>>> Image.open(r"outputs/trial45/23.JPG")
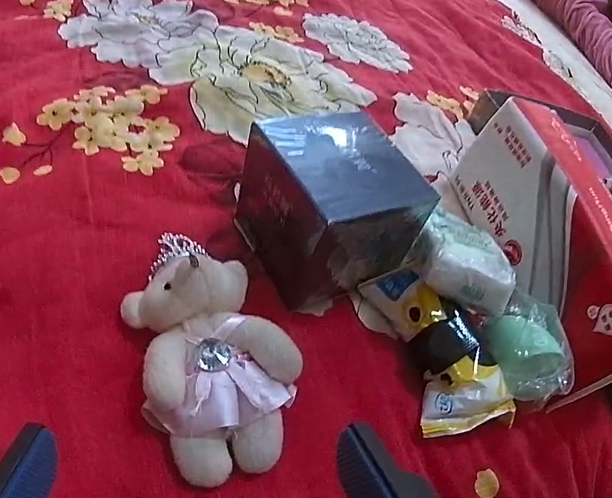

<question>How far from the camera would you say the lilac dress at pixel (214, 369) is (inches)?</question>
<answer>7.0</answer>
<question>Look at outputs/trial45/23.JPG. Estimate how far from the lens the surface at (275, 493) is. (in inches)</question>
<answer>6.9</answer>
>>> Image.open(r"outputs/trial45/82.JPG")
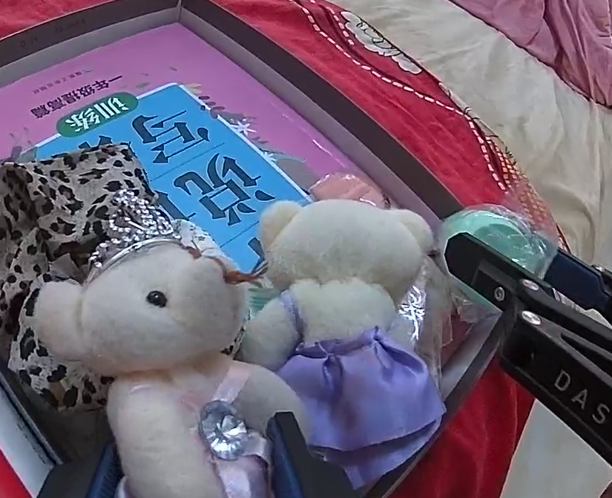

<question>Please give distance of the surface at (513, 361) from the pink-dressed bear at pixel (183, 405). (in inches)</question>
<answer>3.8</answer>
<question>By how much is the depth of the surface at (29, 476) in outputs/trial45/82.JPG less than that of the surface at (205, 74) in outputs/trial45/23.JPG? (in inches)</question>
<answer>9.7</answer>
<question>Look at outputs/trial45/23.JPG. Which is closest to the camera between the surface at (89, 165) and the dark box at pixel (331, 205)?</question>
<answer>dark box at pixel (331, 205)</answer>
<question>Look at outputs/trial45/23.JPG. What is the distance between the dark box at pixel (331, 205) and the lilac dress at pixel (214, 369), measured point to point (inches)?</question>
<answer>3.4</answer>
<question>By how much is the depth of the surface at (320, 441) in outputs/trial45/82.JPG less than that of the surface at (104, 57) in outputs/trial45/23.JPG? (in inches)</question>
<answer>7.7</answer>
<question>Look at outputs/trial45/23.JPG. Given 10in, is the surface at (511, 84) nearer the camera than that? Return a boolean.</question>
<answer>False</answer>
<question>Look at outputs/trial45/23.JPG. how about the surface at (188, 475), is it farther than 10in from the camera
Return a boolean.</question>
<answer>False</answer>
